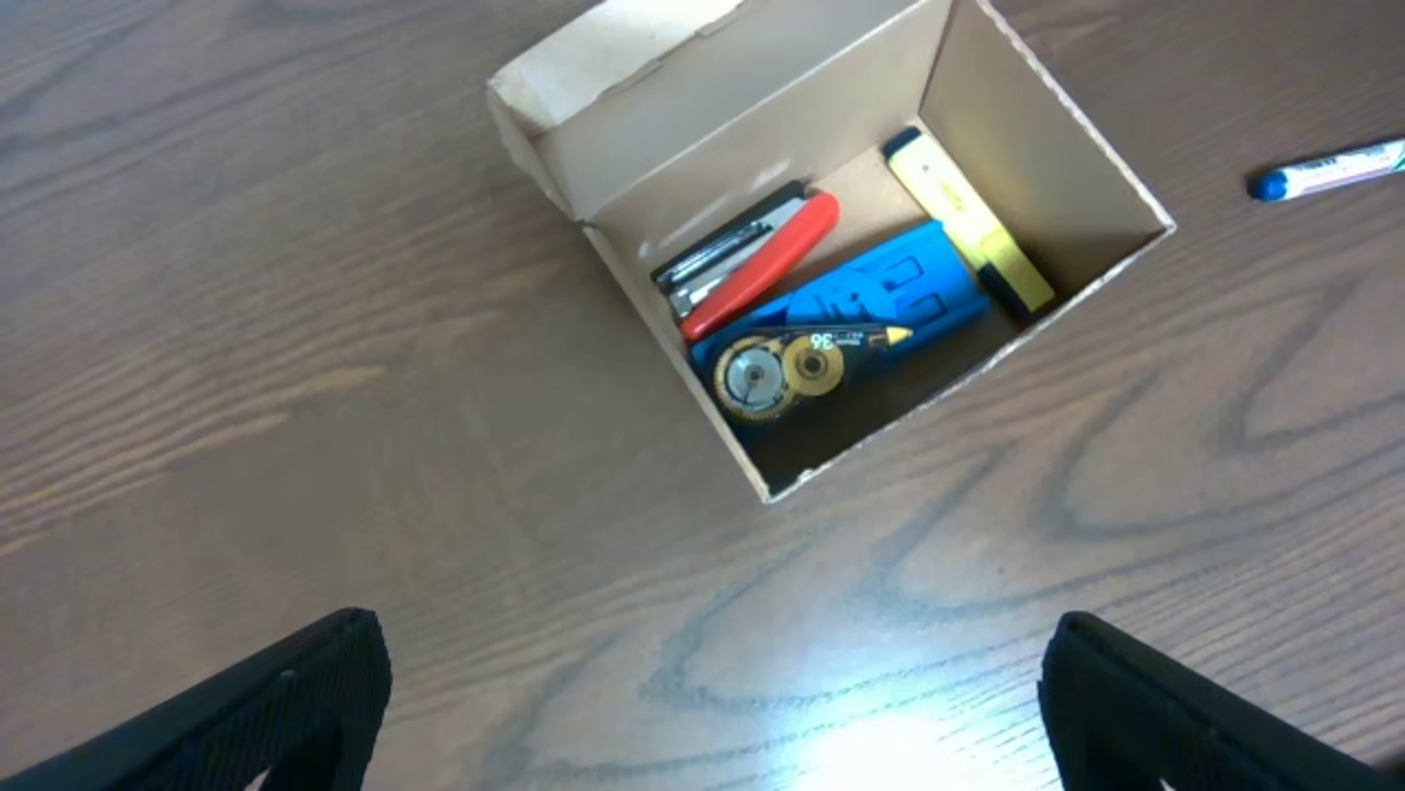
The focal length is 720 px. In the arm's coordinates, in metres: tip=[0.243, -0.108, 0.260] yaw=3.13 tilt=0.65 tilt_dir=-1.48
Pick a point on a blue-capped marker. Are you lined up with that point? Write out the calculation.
Blue-capped marker: pixel (1353, 165)
Spot straight below the gripper: (747, 562)
Error right in the image: about 0.304 m
Error up in the image: about 0.196 m
Image right, in the arm's axes = (cos(yaw), sin(yaw)) = (cos(3.13), sin(3.13)) = (-1.000, 0.012)
Image up, in the arm's axes = (-sin(yaw), cos(yaw)) = (-0.012, -1.000)
Move = error right * image right + error up * image up = 0.304 * (-1.000, 0.012) + 0.196 * (-0.012, -1.000) = (-0.306, -0.192) m
Target = tip + move = (0.243, -0.108) + (-0.306, -0.192) = (-0.063, -0.300) m
Distance to move = sqrt((-0.306)^2 + (-0.192)^2) = 0.361 m
Lined up (within 0.02 m)? 0.361 >= 0.02, so no
